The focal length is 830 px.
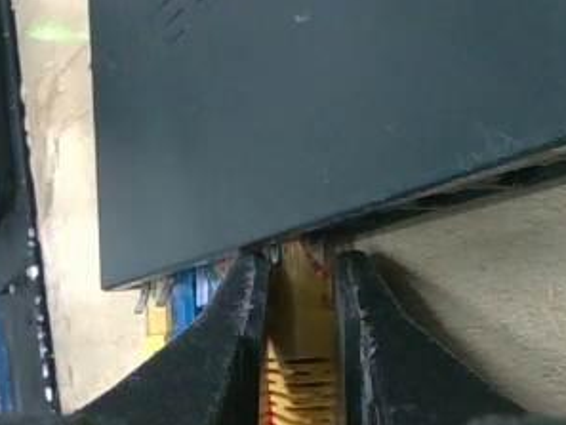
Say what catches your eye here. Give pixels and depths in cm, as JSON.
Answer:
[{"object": "yellow plug", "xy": [302, 382], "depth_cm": 14.3}]

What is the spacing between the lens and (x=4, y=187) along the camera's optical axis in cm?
37.4

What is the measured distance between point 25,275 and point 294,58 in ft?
0.852

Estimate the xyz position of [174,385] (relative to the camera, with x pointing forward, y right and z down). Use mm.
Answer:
(86, -11, 18)

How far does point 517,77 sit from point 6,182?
323 mm

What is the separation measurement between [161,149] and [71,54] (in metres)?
0.160

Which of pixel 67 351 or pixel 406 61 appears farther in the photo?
pixel 67 351

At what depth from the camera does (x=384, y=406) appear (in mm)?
80

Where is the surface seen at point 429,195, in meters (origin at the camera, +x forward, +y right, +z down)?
(0.110, 0.020, -0.002)

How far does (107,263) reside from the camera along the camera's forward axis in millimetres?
201

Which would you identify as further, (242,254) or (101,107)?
(101,107)

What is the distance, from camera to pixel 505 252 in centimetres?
12.3

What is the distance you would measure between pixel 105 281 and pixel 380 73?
0.113m

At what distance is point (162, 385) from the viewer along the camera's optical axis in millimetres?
86

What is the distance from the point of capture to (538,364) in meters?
0.118

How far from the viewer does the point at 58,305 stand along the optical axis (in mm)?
327

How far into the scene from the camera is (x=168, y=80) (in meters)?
0.170

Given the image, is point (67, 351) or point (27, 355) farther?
point (27, 355)
